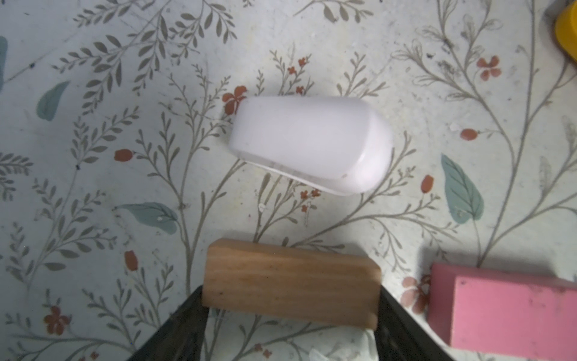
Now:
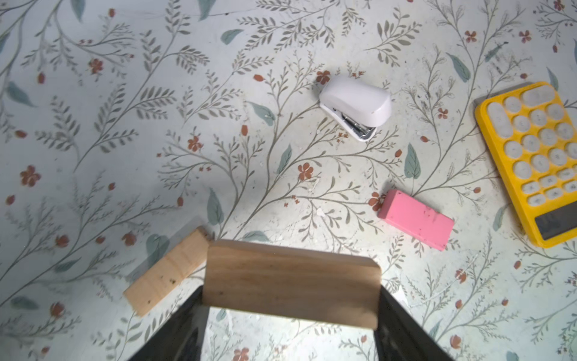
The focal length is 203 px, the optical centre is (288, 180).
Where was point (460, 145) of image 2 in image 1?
[546, 114]
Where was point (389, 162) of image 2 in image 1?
[415, 210]
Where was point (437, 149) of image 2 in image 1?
[502, 143]
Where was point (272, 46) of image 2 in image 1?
[128, 86]
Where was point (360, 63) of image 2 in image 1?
[295, 43]
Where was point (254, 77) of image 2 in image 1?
[116, 156]
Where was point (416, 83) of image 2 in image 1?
[416, 32]
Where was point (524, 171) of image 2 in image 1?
out of view
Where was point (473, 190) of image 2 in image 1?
out of view
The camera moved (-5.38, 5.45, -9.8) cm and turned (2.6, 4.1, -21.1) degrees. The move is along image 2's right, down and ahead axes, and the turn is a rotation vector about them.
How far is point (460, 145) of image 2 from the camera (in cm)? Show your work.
Match in image 1: (546, 114)
Lens distortion: small
Without the rotation = (546, 114) rotated by (-2.6, -4.1, 21.1) degrees = (515, 215)
Disparity in y = 215 − 145 = 70 px
Pixels from centre = 215 − 180 = 35 px
Depth = (focal length × move down − pixels from centre × move ahead) / disparity = (203 × 5.45 − 35 × (-9.8)) / 70 = (1106.35 − (-343)) / 70 = 1449.35 / 70 = 20.7 cm
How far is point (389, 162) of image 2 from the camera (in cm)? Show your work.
Match in image 1: (415, 210)
Lens distortion: small
Without the rotation = (415, 210) rotated by (-2.6, -4.1, 21.1) degrees = (377, 258)
Disparity in y = 258 − 162 = 96 px
Pixels from centre = 258 − 180 = 78 px
Depth = (focal length × move down − pixels from centre × move ahead) / disparity = (203 × 5.45 − 78 × (-9.8)) / 96 = (1106.35 − (-764.4)) / 96 = 1870.75 / 96 = 19.5 cm
